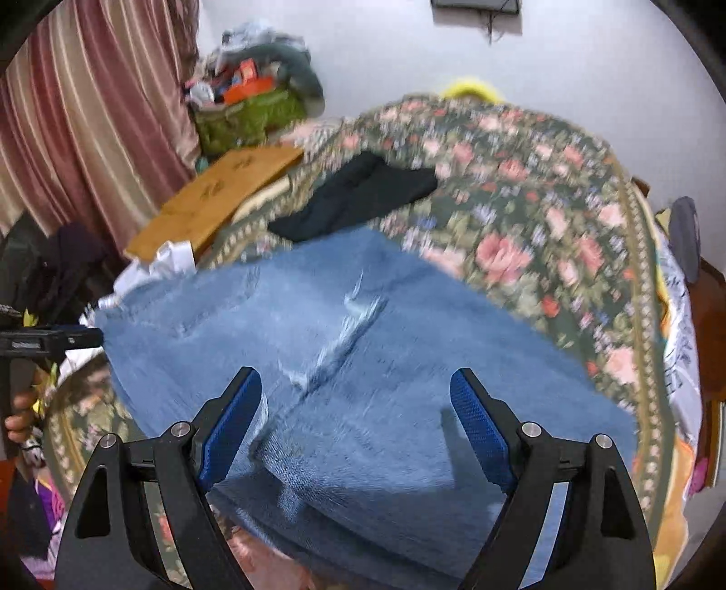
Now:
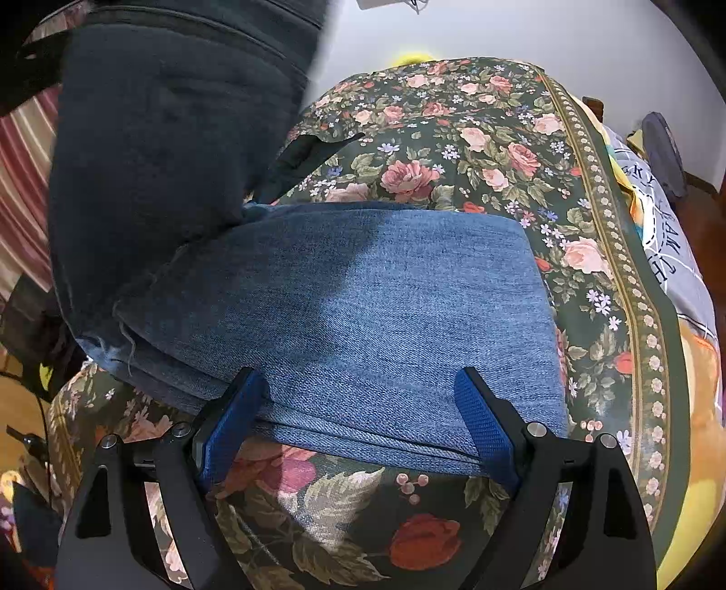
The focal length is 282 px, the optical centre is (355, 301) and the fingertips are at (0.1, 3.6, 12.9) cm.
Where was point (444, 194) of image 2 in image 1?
[530, 285]
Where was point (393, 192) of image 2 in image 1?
[486, 270]
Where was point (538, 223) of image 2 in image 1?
[593, 325]
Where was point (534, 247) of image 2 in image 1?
[587, 351]
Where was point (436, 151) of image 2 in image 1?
[527, 232]
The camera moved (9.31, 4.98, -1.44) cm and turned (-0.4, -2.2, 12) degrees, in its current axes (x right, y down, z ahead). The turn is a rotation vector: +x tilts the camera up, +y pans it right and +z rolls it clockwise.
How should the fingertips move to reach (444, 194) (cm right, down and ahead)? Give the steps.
In image 1: (530, 285)
Lens distortion: too large to triangulate
Estimated depth ≈ 25.5 cm
Right of the camera ≈ 8.8 cm
Down from the camera ≈ -10.6 cm
From the fingertips = (right, down, depth) - fingertips = (8.8, -10.6, 25.5) - (0.1, 3.6, 12.9) = (8.7, -14.2, 12.6) cm
Between the fingers? no
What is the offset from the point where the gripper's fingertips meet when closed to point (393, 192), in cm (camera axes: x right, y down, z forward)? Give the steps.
In image 1: (486, 270)
Lens distortion: too large to triangulate
Estimated depth ≈ 27.0 cm
Right of the camera ≈ 3.9 cm
Down from the camera ≈ -11.1 cm
From the fingertips = (right, down, depth) - fingertips = (3.9, -11.1, 27.0) - (0.1, 3.6, 12.9) = (3.8, -14.7, 14.1) cm
Between the fingers? no
